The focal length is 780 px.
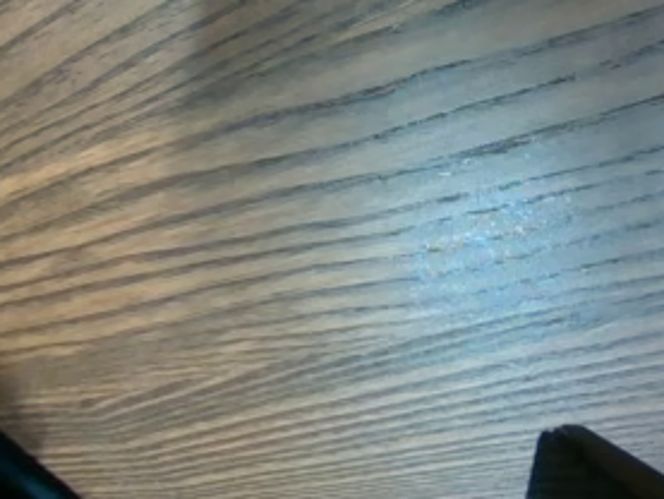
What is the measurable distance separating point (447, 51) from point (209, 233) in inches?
2.66

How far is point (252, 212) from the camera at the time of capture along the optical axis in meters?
0.167

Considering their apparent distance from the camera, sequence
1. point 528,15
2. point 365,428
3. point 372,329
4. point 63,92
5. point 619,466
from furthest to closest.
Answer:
point 365,428
point 372,329
point 63,92
point 528,15
point 619,466

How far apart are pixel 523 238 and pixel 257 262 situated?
0.057 meters

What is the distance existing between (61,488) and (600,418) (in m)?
0.171

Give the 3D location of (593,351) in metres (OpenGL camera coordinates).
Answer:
(0.054, -0.021, -0.175)

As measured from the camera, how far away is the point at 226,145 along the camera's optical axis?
0.515ft

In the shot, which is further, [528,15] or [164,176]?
[164,176]

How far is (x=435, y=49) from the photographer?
13.6 cm

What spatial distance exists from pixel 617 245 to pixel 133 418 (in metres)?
0.141

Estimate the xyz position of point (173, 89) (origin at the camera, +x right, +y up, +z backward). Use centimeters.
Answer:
(-3.2, 3.2, -15.1)

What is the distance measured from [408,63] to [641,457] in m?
0.112

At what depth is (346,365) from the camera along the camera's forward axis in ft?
0.633

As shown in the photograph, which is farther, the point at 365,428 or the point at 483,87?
the point at 365,428

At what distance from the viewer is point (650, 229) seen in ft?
0.501

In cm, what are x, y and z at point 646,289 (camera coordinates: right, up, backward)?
(6.0, -0.7, -16.2)

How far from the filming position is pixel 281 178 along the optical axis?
0.160 metres

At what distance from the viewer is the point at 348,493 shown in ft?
0.743

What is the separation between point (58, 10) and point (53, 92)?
1.9cm

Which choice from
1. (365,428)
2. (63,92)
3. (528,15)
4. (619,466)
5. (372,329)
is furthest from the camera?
(365,428)

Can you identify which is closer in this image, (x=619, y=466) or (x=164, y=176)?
(x=619, y=466)

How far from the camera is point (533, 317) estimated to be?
0.172 m

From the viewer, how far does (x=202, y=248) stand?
17.7 centimetres
